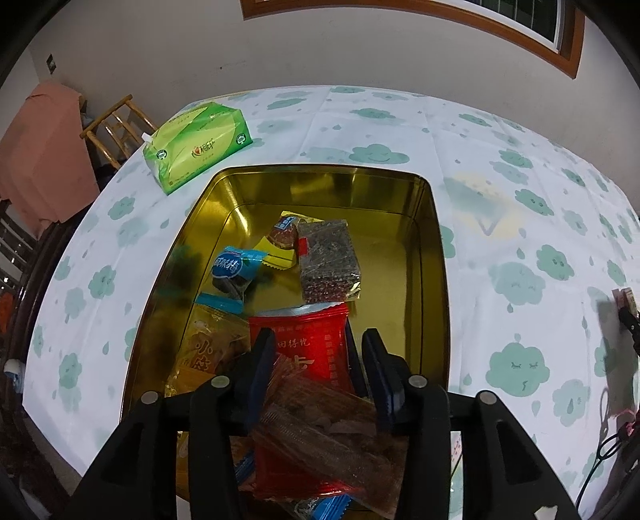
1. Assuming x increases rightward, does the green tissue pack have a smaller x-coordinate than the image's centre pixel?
Yes
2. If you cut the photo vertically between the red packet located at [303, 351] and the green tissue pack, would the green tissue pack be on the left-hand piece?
Yes
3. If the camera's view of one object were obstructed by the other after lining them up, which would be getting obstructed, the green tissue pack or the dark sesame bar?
The green tissue pack
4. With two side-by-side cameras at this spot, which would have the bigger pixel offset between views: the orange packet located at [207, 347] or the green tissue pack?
The orange packet
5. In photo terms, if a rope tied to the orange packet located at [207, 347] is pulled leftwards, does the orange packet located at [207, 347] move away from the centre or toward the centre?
Away from the centre
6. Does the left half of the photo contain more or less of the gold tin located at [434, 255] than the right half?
Less
